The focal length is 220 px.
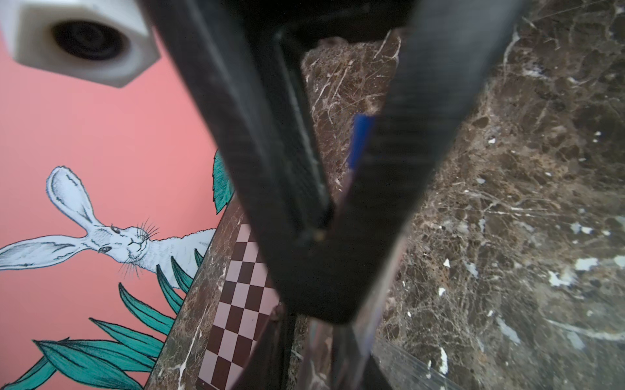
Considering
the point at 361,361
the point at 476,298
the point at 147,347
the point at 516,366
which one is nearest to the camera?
the point at 361,361

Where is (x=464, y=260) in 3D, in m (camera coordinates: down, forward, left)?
(0.065, 0.238, -0.159)

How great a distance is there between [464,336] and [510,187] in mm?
153

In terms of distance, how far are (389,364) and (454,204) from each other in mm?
180

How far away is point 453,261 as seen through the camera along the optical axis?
0.243 m

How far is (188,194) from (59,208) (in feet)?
0.648

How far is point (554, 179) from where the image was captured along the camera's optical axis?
22.5 cm

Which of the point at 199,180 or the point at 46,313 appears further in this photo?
the point at 199,180

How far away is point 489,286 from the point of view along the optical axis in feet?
0.718

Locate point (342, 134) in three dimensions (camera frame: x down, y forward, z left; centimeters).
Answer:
(-10.7, 41.3, -5.6)

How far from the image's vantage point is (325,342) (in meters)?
0.280

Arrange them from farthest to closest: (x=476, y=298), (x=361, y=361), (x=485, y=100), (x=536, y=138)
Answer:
1. (x=485, y=100)
2. (x=536, y=138)
3. (x=476, y=298)
4. (x=361, y=361)

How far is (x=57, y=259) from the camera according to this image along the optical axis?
0.350 metres

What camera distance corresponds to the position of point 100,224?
0.387m

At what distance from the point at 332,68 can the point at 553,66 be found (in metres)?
0.380

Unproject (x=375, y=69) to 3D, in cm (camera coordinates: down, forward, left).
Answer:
(-23.7, 43.9, -12.5)

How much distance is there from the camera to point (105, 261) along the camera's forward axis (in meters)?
0.396

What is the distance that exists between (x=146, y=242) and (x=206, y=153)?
8.53 inches

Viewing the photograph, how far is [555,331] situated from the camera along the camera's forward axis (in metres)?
0.187

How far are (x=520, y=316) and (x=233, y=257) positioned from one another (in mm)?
379

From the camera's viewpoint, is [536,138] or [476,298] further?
[536,138]

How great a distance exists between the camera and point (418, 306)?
24.3 cm

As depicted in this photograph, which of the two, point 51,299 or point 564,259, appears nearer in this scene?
point 564,259
